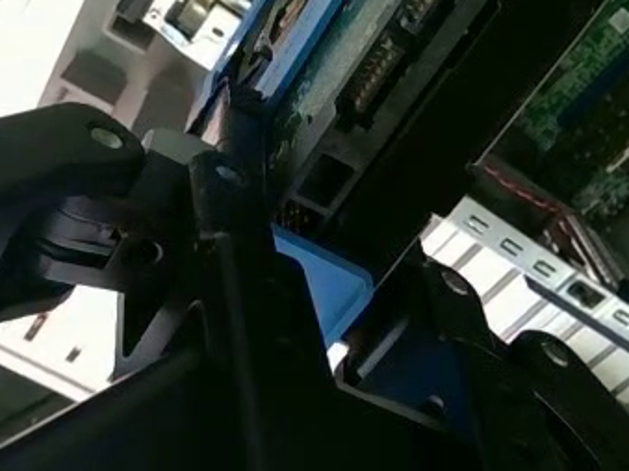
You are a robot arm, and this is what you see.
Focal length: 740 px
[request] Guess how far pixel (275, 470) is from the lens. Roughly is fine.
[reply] 7cm
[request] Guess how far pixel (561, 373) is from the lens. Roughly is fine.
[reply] 12cm
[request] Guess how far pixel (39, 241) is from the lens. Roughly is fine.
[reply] 11cm
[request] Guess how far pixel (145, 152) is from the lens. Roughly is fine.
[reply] 12cm
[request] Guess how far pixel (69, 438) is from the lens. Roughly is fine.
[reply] 7cm
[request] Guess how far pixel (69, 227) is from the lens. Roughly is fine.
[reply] 11cm
